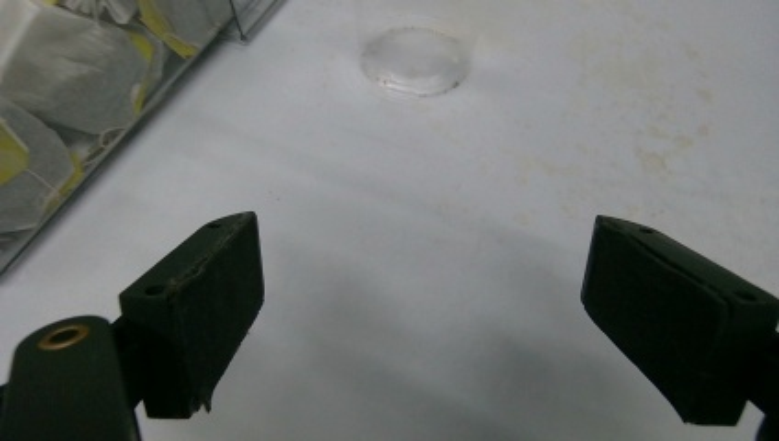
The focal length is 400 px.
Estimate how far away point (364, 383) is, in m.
0.113
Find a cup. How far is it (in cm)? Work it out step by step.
Position in the image: (414, 32)
Endpoints: (359, 48), (473, 48)
Size in pixels = 473 - 359 = 114 px
Actual size ≈ 5.3 cm
Distance from the camera = focal length · actual size / size in pixels = 400 · 5.3 / 114 = 18.6 cm
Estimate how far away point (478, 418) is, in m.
0.109
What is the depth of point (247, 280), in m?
0.085
